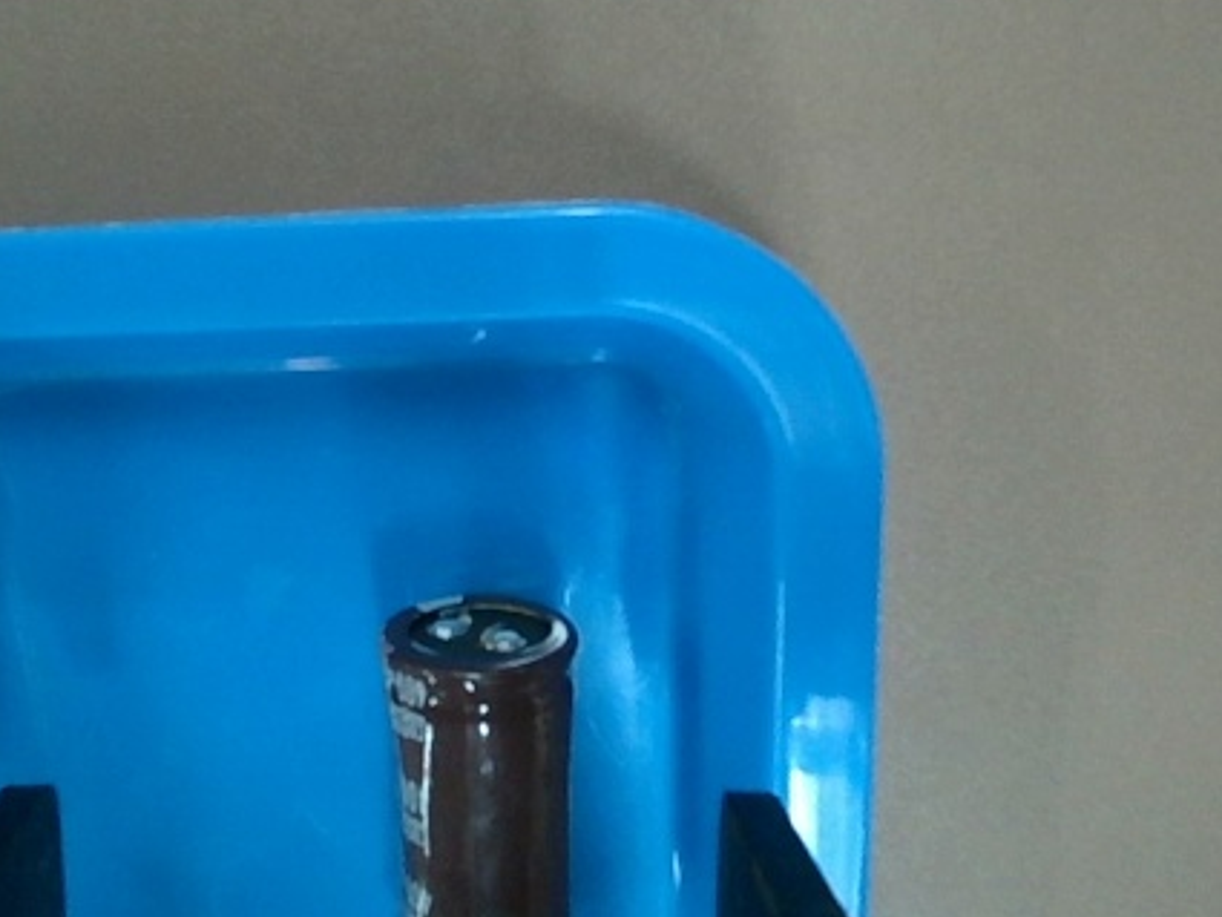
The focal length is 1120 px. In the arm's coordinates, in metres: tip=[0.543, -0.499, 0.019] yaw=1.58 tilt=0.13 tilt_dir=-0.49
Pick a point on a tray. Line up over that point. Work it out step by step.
Tray: pixel (122, 481)
Spot straight below the gripper: (391, 846)
Gap right in the picture ≈ -0.045 m
Gap up in the picture ≈ 0.050 m
Picture right, in the arm's axes = (cos(yaw), sin(yaw)) = (cos(1.58), sin(1.58)) = (-0.009, 1.000)
Picture up, in the arm's axes = (-sin(yaw), cos(yaw)) = (-1.000, -0.009)
Move = gap right × picture right + gap up × picture up = -0.045 × (-0.009, 1.000) + 0.050 × (-1.000, -0.009) = (-0.050, -0.045) m
New position = tip + move = (0.543, -0.499) + (-0.050, -0.045) = (0.493, -0.544) m
Length of the move = √((-0.050)² + (-0.045)²) = 0.067 m
Lined up before moving (within 0.02 m)? 0.067 ≥ 0.02, so no
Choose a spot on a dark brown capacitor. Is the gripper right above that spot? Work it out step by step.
Dark brown capacitor: pixel (481, 691)
Spot straight below the gripper: (391, 846)
Gap right in the picture ≈ 0.014 m
Gap up in the picture ≈ 0.028 m
Picture right, in the arm's axes = (cos(yaw), sin(yaw)) = (cos(1.58), sin(1.58)) = (-0.009, 1.000)
Picture up, in the arm's axes = (-sin(yaw), cos(yaw)) = (-1.000, -0.009)
Move = gap right × picture right + gap up × picture up = 0.014 × (-0.009, 1.000) + 0.028 × (-1.000, -0.009) = (-0.028, 0.014) m
New position = tip + move = (0.543, -0.499) + (-0.028, 0.014) = (0.515, -0.485) m
Length of the move = √((-0.028)² + 0.014²) = 0.031 m
Lined up (within 0.02 m)? 0.031 ≥ 0.02, so no
